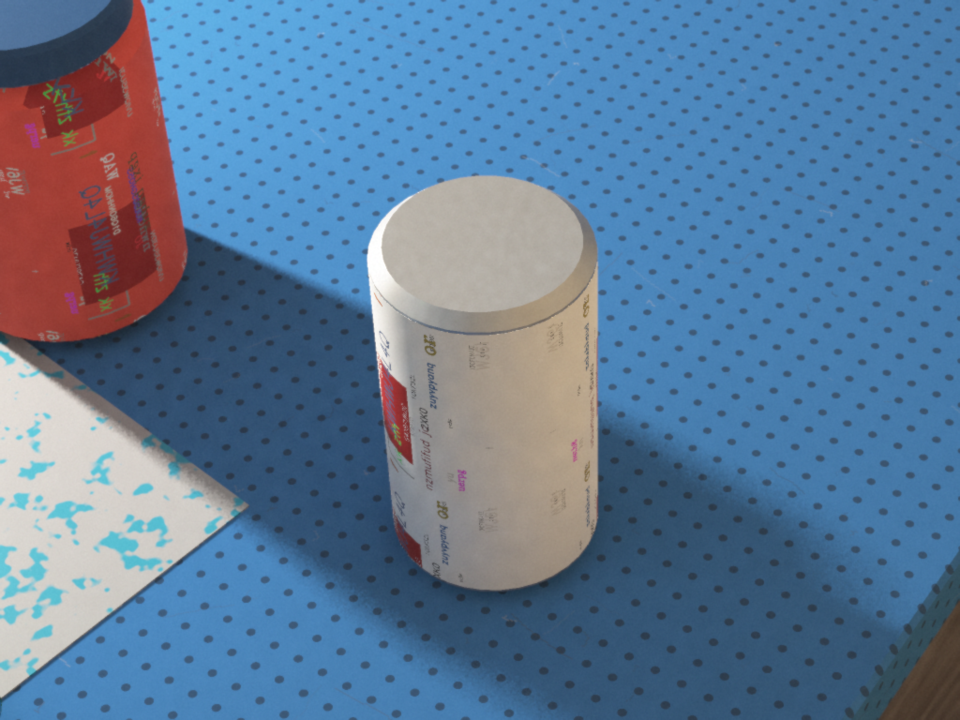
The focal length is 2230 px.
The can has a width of 2.5 in.
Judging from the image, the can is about 5.2 in long.
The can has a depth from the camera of 24.8 in.
